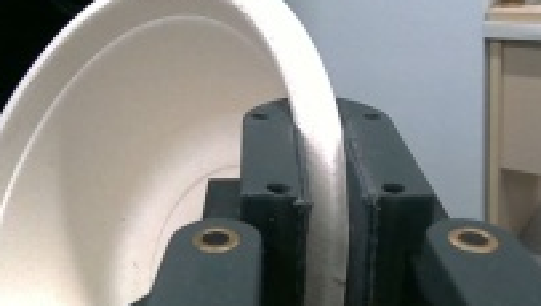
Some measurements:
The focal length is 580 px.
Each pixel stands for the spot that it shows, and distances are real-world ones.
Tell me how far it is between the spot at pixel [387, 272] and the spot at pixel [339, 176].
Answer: 0.7in
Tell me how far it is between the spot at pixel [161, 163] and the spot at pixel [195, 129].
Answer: 0.7in
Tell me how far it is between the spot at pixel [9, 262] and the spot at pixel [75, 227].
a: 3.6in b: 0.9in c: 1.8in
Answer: b
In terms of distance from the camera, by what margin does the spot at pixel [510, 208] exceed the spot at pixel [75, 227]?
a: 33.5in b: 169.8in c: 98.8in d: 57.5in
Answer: d
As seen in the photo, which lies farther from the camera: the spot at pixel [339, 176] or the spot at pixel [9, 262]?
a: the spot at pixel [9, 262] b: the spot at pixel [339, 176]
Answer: a
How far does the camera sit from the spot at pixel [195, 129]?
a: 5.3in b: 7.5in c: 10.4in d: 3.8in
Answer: b
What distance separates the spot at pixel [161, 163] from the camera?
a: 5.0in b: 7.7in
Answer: b
